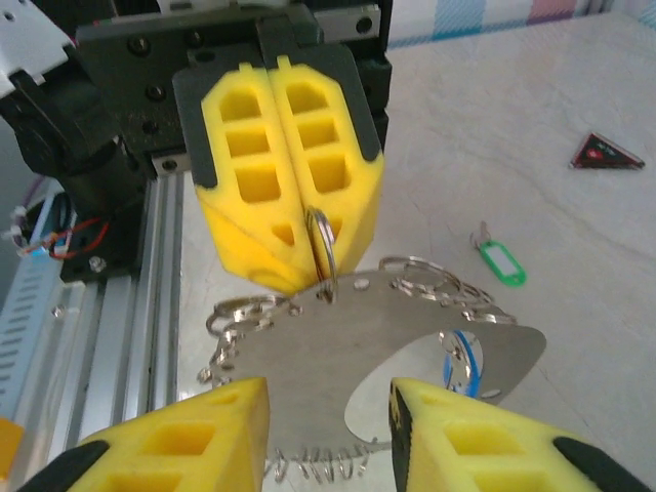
1. What's the along-axis gap between the gripper tips and the mint-green key near (499, 262)?
9.0 inches along the approach axis.
2. In the photo, does the mint-green key near (499, 262) appear to the left of the hand? Return a boolean.
False
